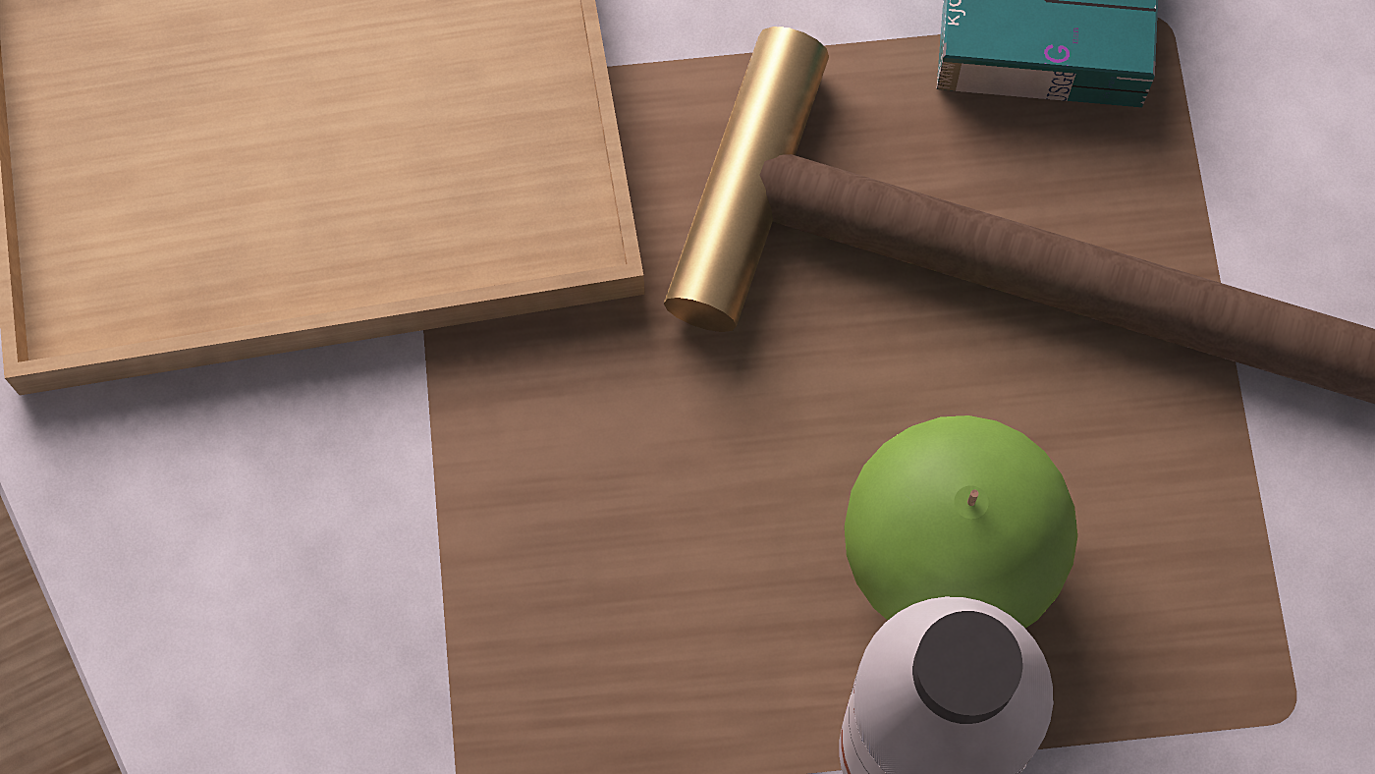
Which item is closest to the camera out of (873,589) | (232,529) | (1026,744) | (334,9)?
(1026,744)

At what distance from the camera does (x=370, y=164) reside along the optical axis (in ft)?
2.890

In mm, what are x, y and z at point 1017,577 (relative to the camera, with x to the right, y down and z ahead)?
(105, 60, 770)

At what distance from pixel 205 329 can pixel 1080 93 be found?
327mm

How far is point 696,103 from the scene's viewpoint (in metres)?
0.891

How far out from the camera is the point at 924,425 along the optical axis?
2.608 ft

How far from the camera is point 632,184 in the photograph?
0.881 m

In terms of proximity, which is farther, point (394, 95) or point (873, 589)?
point (394, 95)

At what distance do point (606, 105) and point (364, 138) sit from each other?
91 millimetres

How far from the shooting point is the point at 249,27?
899 mm

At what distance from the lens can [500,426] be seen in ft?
2.795

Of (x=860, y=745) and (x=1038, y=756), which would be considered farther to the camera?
(x=1038, y=756)

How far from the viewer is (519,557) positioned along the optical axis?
0.837m

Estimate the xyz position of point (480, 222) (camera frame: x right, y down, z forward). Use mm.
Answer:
(-75, -59, 873)

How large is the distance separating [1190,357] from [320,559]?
0.314 m

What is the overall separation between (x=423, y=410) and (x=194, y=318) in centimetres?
8.9

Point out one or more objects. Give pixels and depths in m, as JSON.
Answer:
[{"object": "bottle", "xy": [947, 693], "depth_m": 0.678}]

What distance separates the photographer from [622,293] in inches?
33.95
